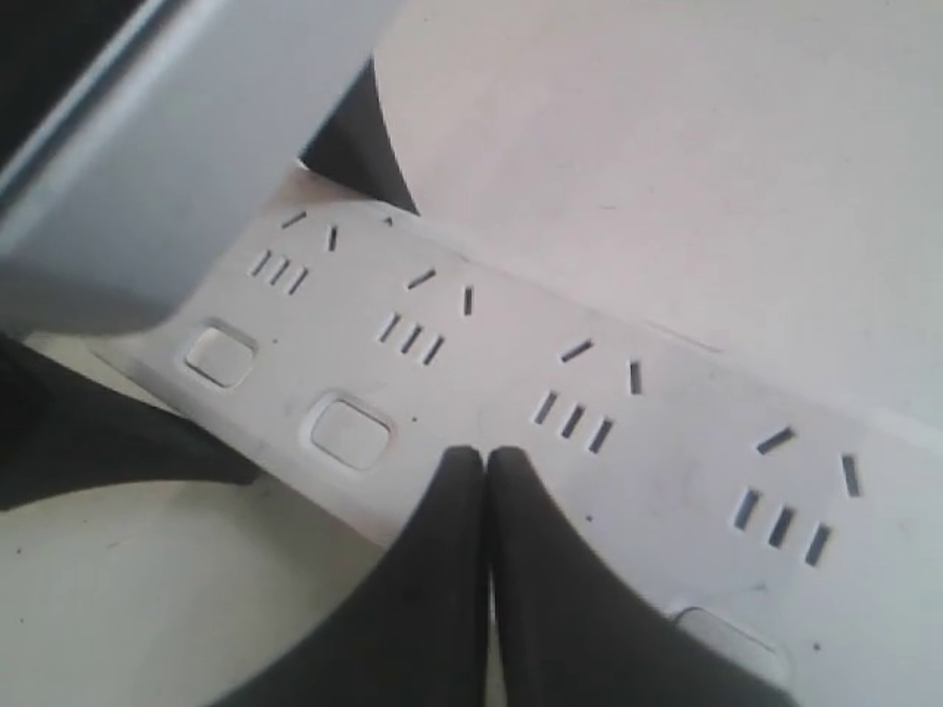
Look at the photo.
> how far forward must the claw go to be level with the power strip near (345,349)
1.6 in.
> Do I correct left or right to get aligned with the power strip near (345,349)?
Left.
